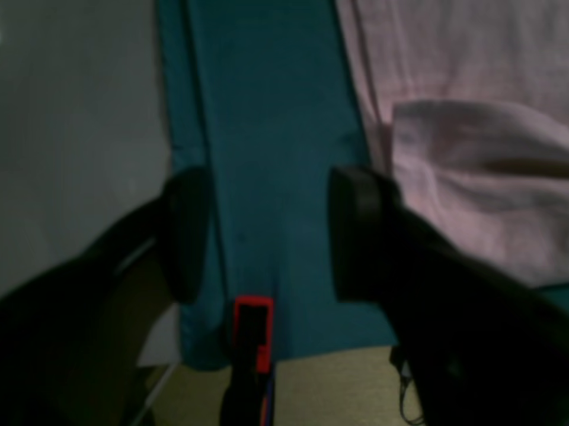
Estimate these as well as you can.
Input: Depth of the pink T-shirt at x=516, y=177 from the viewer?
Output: 21 centimetres
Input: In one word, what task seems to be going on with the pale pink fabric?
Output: folding
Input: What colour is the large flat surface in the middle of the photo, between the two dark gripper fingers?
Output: teal
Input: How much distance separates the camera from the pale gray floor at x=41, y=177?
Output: 27 centimetres
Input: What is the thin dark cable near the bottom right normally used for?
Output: carrying power or data
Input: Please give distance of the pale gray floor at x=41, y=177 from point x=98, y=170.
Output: 5 centimetres
